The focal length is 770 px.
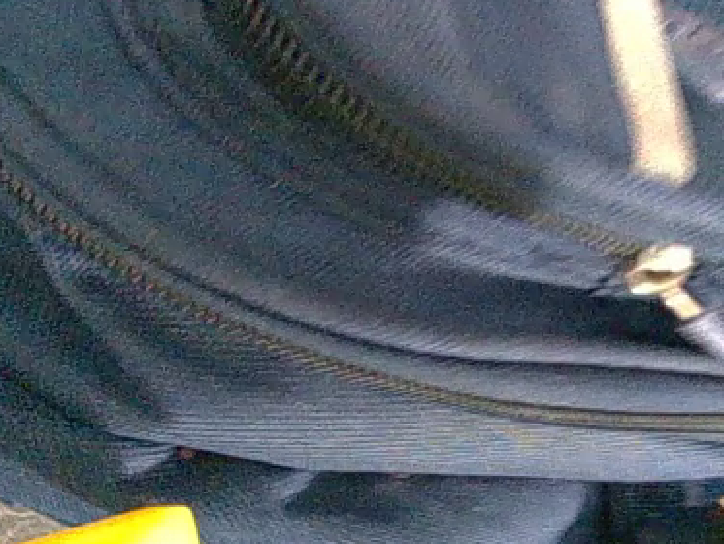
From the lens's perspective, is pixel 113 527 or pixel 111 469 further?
pixel 111 469

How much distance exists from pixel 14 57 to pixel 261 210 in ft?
0.139

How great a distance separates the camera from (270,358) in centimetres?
12.9

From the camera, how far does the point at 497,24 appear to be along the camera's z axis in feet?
0.341

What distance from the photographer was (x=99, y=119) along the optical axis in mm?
117

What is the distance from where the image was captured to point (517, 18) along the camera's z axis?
0.345 feet

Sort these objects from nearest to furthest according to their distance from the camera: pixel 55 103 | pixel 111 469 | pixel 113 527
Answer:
1. pixel 113 527
2. pixel 55 103
3. pixel 111 469

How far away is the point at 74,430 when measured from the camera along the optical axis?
14.6 centimetres

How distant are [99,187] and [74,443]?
0.054 m

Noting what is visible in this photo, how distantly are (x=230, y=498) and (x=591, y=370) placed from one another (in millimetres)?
72

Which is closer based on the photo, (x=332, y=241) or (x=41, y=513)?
(x=332, y=241)

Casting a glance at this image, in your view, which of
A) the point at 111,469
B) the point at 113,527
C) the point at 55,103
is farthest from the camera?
the point at 111,469

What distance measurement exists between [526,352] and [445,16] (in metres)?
0.057

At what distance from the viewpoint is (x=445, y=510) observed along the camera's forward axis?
6.00 inches

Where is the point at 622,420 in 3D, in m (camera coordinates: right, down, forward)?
(0.048, 0.027, 0.137)

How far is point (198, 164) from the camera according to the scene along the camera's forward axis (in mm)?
118

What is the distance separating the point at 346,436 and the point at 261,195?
0.150ft

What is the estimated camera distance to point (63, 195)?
0.118m

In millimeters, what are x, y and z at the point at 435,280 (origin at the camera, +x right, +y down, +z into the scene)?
(12, 1, 123)

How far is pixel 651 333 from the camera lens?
0.436ft

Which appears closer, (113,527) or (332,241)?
(113,527)

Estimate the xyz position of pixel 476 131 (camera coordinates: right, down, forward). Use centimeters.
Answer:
(1.5, -1.9, 10.1)

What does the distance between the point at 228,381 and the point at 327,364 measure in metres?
0.018
